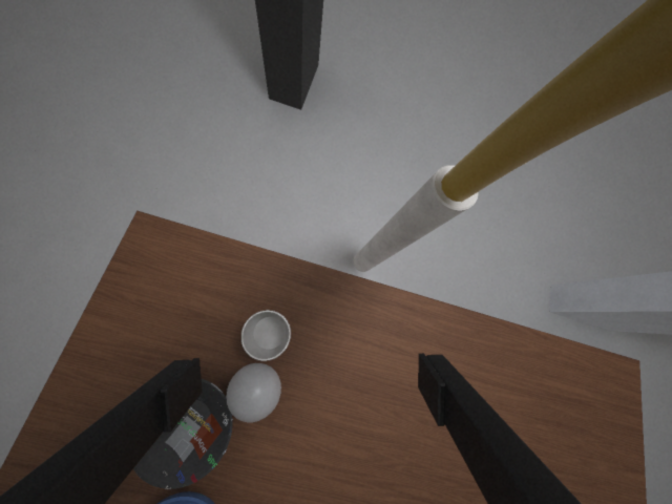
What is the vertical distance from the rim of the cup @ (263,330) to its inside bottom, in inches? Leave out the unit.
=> 1.7
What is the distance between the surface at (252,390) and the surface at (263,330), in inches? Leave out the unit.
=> 3.5
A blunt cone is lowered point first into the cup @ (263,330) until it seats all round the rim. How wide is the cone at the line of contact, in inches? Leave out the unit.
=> 2.3
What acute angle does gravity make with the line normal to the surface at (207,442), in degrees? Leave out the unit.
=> 39
